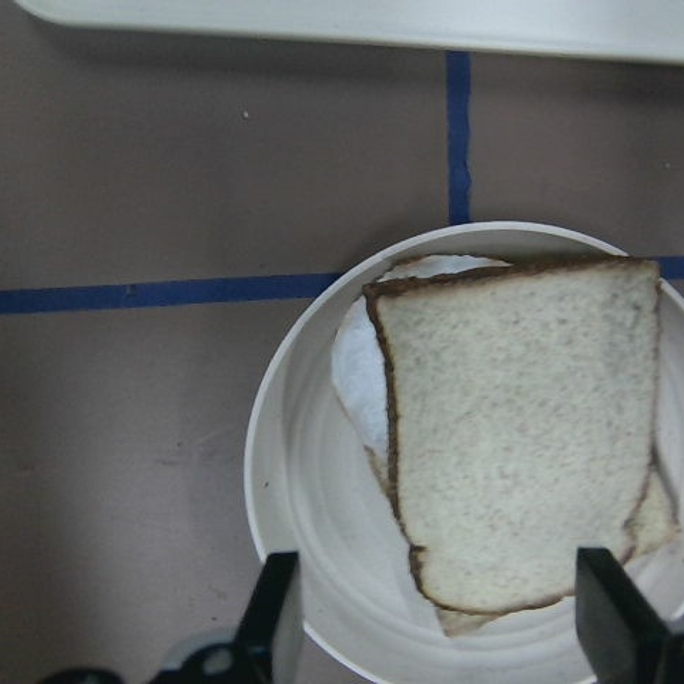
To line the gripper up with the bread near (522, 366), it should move 36 millimeters right and 40 millimeters up.
